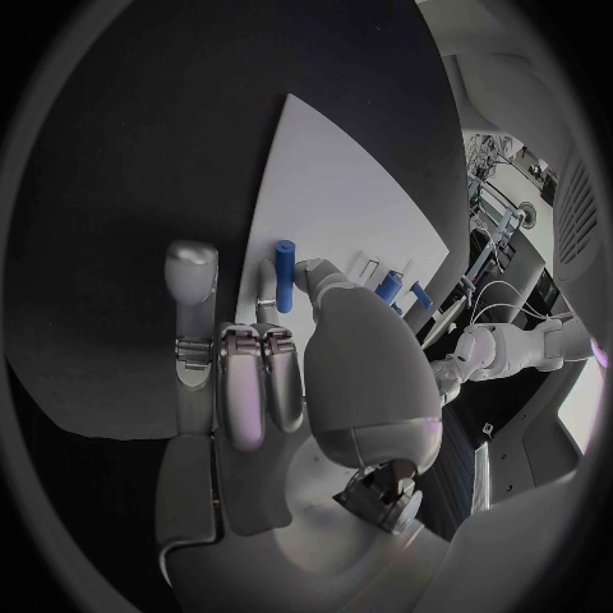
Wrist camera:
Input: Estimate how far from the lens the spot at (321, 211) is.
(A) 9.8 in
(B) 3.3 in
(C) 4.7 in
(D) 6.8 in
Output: C
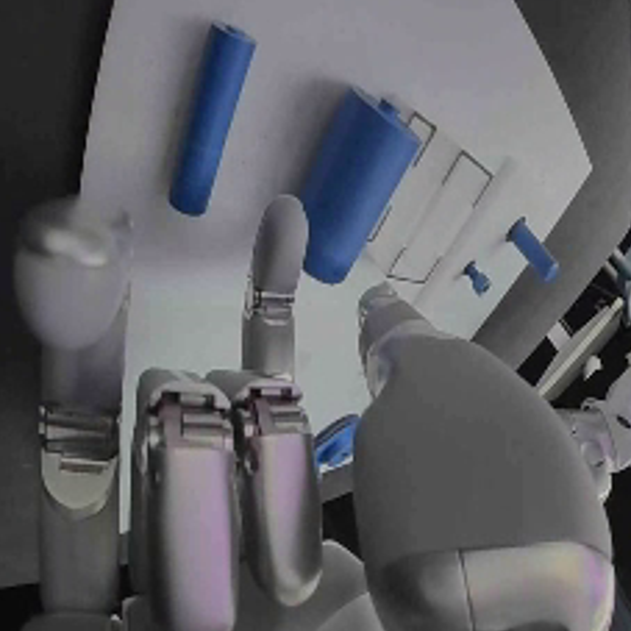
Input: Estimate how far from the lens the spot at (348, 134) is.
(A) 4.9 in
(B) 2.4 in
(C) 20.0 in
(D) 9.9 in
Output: A
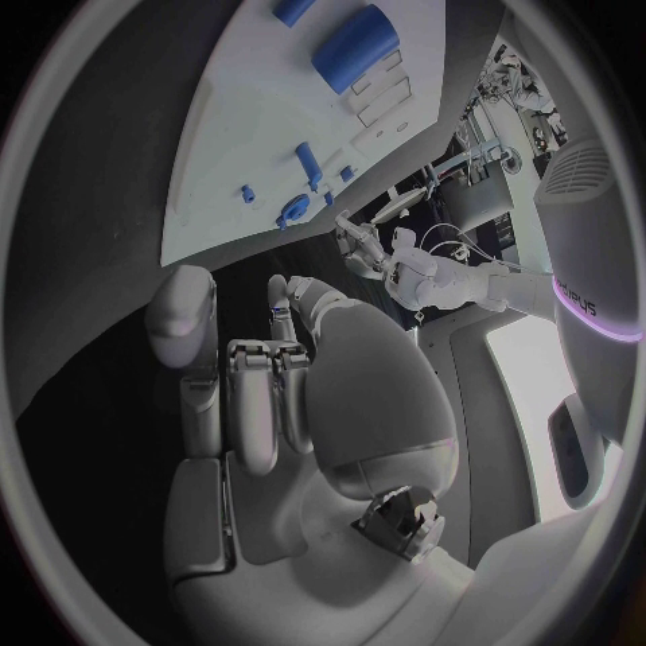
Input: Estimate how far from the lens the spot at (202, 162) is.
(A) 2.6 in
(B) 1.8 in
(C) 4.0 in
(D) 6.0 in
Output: C
